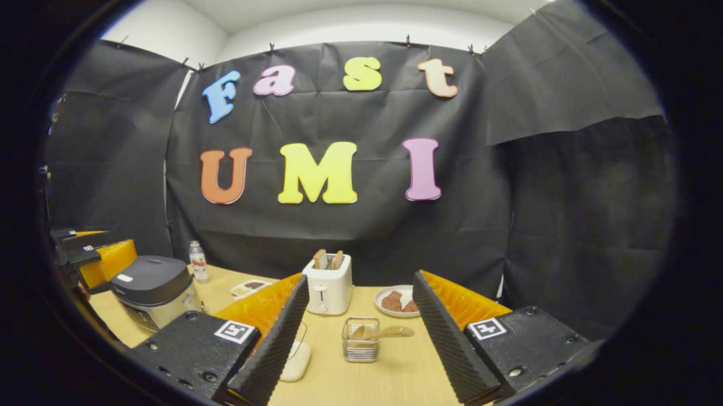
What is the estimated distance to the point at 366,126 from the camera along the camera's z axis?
87.0 centimetres

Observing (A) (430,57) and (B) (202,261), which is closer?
(B) (202,261)

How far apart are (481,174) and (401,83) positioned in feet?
1.942

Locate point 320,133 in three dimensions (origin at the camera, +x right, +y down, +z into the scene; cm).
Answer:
(-17.6, -34.3, 87.3)

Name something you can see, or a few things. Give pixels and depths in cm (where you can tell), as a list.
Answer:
- rice cooker [154, 291]
- clear chopstick holder [360, 348]
- wooden spoon [385, 332]: 29.2 cm
- bench [395, 374]
- toaster [328, 285]: 51.7 cm

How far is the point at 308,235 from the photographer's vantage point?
864mm

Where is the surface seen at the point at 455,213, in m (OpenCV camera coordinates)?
(0.399, 0.052, 0.848)

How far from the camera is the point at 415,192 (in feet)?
2.736

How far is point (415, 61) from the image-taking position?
2.702ft

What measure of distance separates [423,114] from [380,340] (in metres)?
0.948

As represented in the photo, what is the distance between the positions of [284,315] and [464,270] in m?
0.966

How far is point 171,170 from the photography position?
778 millimetres

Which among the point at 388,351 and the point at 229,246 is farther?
the point at 229,246

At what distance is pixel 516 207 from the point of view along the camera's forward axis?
2.458ft

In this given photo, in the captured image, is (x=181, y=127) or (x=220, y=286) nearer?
(x=220, y=286)

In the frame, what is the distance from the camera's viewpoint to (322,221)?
0.872 m

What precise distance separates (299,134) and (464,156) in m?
0.727

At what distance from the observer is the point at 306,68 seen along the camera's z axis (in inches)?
32.92
